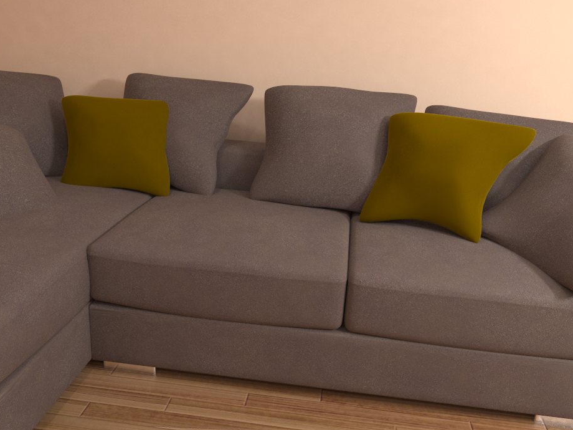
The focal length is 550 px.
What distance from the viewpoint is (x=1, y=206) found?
225cm

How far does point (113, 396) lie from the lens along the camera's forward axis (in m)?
2.12

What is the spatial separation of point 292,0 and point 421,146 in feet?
4.14

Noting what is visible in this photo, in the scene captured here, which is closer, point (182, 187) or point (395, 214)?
point (395, 214)

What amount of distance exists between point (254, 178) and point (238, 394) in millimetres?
1196

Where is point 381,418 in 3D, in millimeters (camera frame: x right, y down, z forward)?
(360, 770, 2092)

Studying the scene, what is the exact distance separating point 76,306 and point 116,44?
1.85 meters

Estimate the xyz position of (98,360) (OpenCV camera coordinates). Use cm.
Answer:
(-80, 61, 234)

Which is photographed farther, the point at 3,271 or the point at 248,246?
the point at 248,246

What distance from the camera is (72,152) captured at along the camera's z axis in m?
2.78

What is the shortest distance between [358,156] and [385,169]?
0.48 ft

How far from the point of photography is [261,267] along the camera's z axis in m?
2.03

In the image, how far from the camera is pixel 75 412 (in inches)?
79.9

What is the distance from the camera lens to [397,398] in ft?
7.25

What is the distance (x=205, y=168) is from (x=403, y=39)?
52.4 inches

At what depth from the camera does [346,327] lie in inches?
81.8

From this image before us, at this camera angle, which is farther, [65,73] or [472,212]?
[65,73]

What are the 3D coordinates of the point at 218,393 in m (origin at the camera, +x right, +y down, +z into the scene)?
(-0.27, 0.70, 2.18)

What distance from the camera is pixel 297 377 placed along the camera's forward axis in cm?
215

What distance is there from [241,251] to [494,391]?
1.08 metres

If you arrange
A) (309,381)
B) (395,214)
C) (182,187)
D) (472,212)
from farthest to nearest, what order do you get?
(182,187) > (395,214) > (472,212) > (309,381)

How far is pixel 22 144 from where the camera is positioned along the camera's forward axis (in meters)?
2.52

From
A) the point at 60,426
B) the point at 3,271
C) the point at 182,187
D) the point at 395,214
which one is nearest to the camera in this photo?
the point at 3,271
